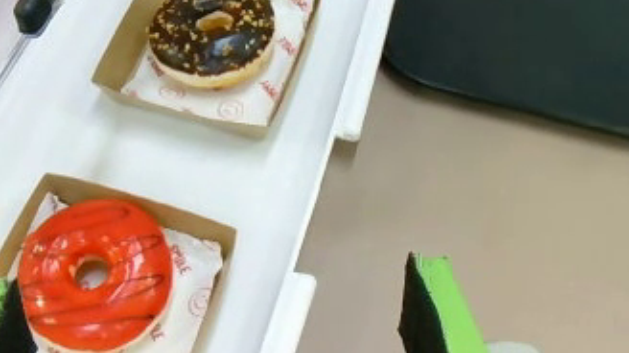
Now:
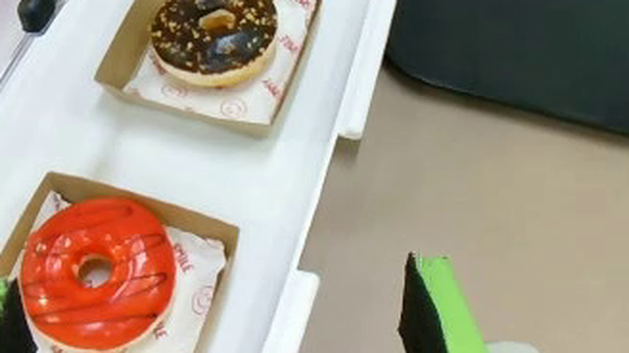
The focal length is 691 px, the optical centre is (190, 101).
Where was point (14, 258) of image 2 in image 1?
[11, 258]
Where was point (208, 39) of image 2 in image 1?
[205, 40]
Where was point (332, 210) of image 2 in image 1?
[330, 211]
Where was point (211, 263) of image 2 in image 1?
[208, 265]
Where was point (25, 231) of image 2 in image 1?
[23, 232]
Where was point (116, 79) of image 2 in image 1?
[113, 80]
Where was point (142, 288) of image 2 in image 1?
[139, 290]
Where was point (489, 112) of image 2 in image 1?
[487, 113]
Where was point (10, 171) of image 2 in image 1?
[8, 173]
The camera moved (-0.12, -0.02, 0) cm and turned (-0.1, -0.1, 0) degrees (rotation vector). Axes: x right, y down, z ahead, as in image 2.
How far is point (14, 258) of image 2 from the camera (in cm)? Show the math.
Match in image 1: (11, 258)
Lens distortion: too large to triangulate
Depth ≈ 41.5 cm
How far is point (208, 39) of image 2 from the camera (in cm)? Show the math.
Match in image 1: (205, 40)
Lens distortion: small
Corrected for the turn = (205, 40) rotated by (0.1, 0.1, 0) degrees = (206, 39)
Parallax in x = 206 - 208 = -2 px, too small to triangulate
Depth ≈ 49.7 cm
